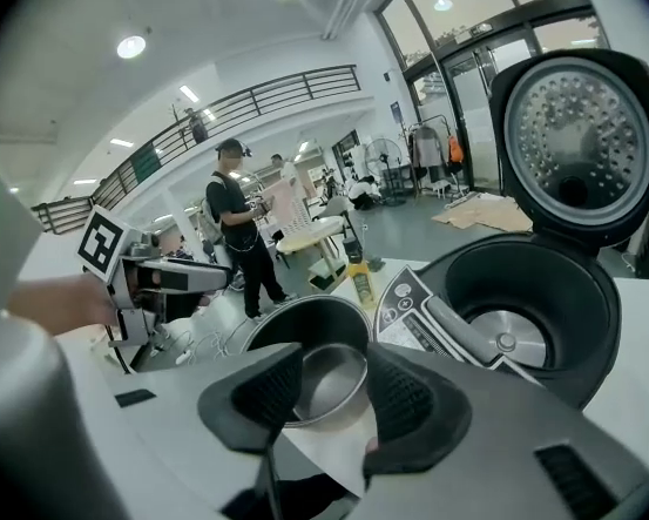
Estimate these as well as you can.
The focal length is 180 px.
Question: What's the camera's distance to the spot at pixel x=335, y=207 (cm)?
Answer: It's 217.2 centimeters away.

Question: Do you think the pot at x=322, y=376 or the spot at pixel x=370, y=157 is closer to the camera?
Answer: The pot at x=322, y=376.

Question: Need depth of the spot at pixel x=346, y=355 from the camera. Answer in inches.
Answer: Approximately 14.6 inches.

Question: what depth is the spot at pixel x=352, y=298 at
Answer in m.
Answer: About 0.526 meters from the camera.

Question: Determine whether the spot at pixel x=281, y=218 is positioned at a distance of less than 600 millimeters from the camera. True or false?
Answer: false

